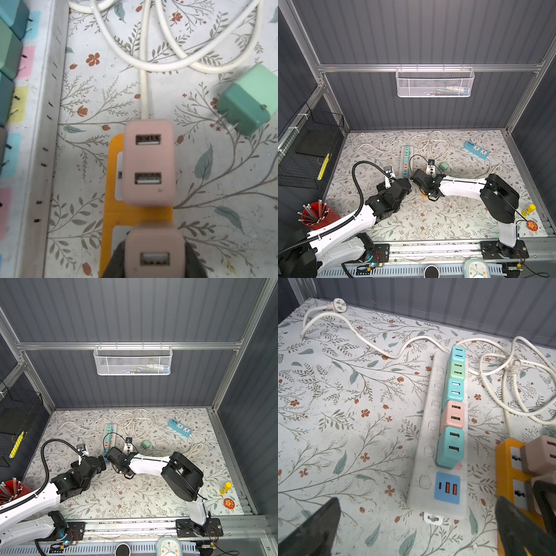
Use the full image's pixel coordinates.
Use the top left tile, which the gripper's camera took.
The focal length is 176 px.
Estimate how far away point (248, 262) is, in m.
0.137
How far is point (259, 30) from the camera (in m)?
0.187
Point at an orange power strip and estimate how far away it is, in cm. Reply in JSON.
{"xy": [109, 216], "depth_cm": 11.5}
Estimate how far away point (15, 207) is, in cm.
12.9
